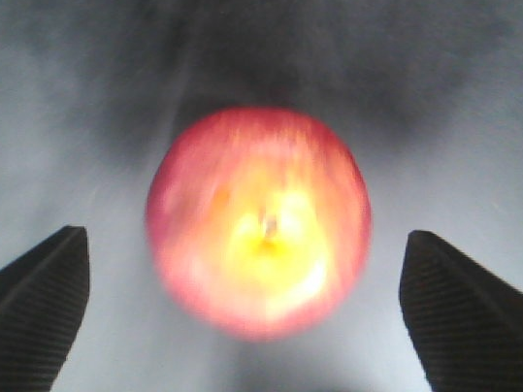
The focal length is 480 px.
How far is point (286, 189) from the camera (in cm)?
15.4
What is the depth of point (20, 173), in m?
0.217
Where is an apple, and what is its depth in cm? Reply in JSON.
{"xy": [257, 212], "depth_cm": 15.1}
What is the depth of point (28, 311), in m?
0.078
